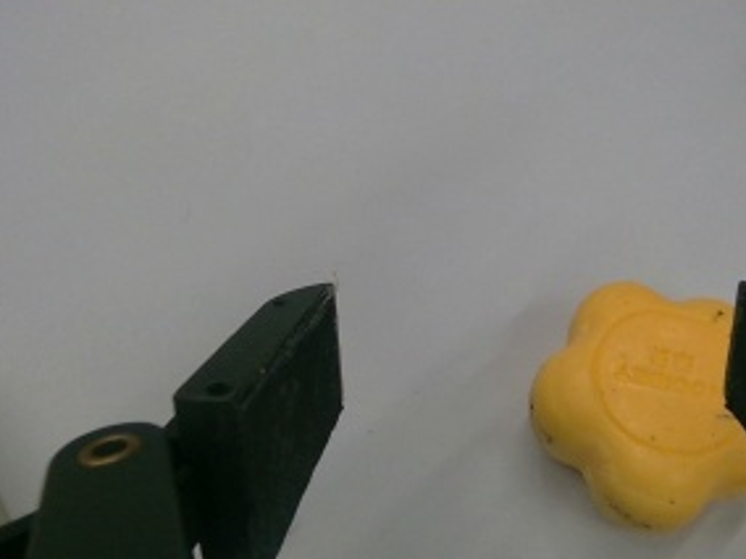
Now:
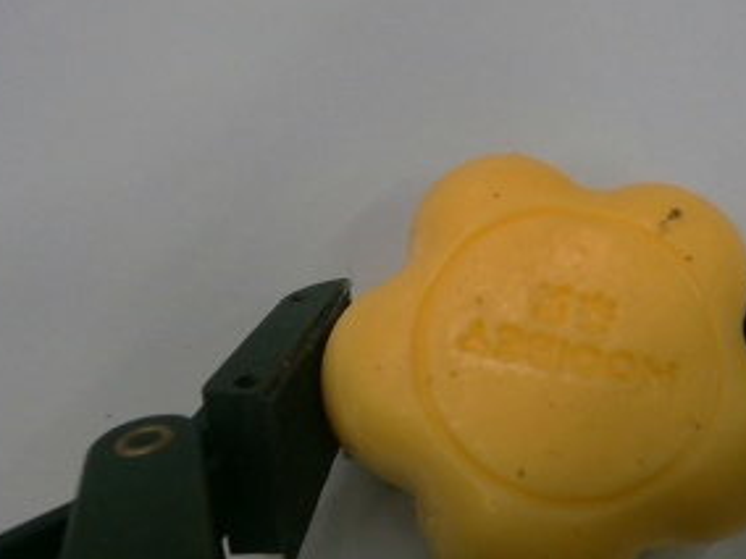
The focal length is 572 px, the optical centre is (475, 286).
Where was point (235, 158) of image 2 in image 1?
[438, 277]
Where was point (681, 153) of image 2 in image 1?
[715, 284]
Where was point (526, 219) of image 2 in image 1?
[641, 314]
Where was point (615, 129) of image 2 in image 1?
[673, 268]
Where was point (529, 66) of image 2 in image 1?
[617, 228]
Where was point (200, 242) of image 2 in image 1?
[420, 327]
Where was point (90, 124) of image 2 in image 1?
[346, 253]
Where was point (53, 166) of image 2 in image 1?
[324, 277]
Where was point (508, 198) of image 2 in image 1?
[628, 303]
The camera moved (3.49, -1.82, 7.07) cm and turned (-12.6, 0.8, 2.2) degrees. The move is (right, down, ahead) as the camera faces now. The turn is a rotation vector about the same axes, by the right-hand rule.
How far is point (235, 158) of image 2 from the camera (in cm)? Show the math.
In image 1: (438, 277)
Lens distortion: small
With the camera's turn undone = (438, 277) rotated by (12.6, -0.8, -2.2) degrees = (426, 150)
Parallax in x = 426 − 235 = 191 px
Pixels from centre = 426 − 475 = -49 px
Depth = (focal length × move right − pixels from centre × move ahead) / parallax = (572 × 3.49 − (-49) × 7.07) / 191 = (1996.28 − (-346.43)) / 191 = 2342.71 / 191 = 12.3 cm
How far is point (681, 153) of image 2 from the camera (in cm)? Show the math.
In image 1: (715, 284)
Lens distortion: small
With the camera's turn undone = (715, 284) rotated by (12.6, -0.8, -2.2) degrees = (709, 147)
Parallax in x = 709 − 681 = 28 px
Pixels from centre = 709 − 475 = 234 px
Depth = (focal length × move right − pixels from centre × move ahead) / parallax = (572 × 3.49 − 234 × 7.07) / 28 = (1996.28 − 1654.38) / 28 = 341.9 / 28 = 12.2 cm
